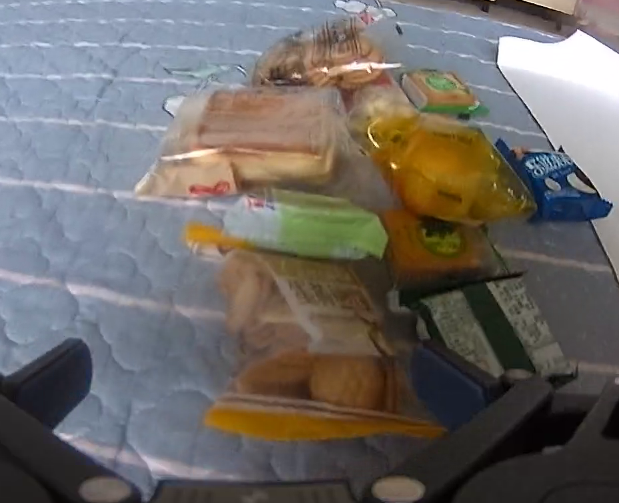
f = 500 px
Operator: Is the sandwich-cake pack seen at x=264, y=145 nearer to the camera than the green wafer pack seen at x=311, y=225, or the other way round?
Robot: The green wafer pack.
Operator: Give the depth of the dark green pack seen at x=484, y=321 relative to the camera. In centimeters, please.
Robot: About 17.4cm.
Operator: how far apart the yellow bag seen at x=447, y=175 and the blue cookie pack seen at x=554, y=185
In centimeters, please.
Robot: About 8.4cm.
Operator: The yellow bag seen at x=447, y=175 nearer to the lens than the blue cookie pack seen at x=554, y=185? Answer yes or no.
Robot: Yes.
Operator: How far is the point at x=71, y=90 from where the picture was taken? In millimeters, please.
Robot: About 309mm.
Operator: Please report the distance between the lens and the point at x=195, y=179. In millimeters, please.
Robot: About 220mm.
